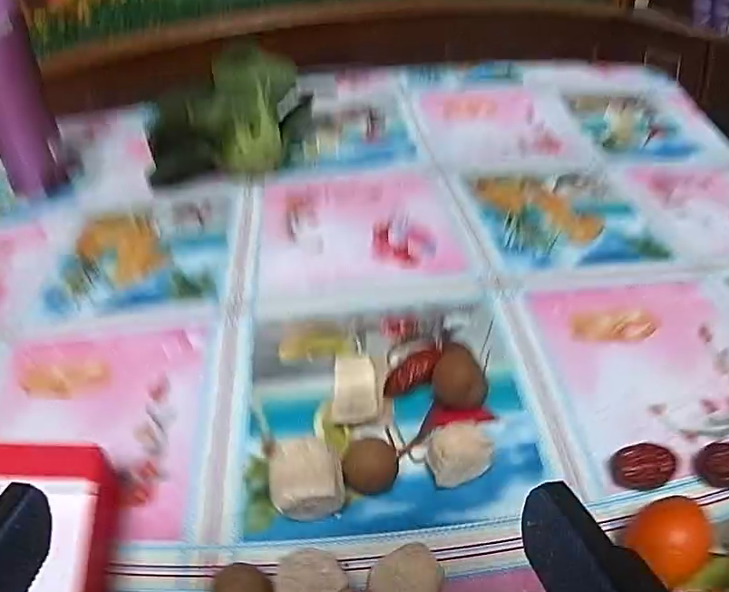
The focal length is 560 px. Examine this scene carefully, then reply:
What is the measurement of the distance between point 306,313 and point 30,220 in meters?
0.287

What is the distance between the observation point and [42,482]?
19.6 centimetres

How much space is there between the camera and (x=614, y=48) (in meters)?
1.263

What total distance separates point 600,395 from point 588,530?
0.544 feet

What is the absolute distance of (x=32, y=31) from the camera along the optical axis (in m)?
1.069

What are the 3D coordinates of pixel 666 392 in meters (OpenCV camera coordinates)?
(0.147, 0.043, 0.237)

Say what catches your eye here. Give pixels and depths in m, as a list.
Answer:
- red-rimmed white tray (83, 459): 0.191 m

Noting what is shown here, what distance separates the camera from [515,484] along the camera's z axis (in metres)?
0.205

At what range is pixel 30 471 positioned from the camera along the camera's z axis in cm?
19.3

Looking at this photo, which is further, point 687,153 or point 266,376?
point 687,153

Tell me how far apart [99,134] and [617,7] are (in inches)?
52.32

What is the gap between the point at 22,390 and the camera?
0.253 m

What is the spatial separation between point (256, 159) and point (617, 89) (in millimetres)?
406

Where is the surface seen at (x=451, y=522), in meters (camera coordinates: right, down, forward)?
(0.034, 0.083, 0.194)

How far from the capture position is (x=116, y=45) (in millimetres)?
1105

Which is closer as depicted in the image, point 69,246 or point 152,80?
point 69,246

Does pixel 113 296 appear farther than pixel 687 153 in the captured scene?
No

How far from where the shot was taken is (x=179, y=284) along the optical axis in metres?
0.320
